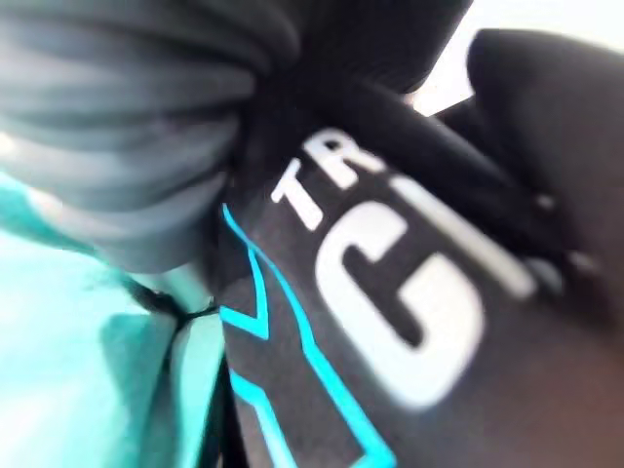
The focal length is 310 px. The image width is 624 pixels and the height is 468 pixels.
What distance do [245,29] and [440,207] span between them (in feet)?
0.175

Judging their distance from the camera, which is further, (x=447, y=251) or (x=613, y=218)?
(x=447, y=251)

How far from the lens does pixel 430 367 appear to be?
0.207 feet

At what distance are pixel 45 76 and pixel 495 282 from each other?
0.081 m

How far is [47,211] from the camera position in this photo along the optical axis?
0.200ft

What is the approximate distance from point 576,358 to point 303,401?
0.050 metres

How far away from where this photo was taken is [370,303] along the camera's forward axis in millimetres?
72

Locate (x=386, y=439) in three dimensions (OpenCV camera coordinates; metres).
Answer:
(0.018, 0.039, 0.063)

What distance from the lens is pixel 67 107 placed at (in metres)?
0.041

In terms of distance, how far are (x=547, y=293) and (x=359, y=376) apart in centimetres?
4.2

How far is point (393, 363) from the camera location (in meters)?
0.067

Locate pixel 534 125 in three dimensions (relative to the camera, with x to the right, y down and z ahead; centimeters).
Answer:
(3.7, -1.9, 4.8)

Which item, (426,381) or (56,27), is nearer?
(56,27)

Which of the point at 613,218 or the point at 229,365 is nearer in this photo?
the point at 613,218

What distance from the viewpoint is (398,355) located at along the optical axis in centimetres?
6.7

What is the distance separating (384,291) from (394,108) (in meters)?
0.039

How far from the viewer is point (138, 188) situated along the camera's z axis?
0.056 meters

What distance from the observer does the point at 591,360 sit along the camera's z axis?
55mm

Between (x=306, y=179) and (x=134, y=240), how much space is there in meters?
0.039

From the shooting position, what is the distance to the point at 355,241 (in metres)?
0.076

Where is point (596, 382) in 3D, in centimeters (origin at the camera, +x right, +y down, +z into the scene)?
(5.2, 2.3, 5.3)
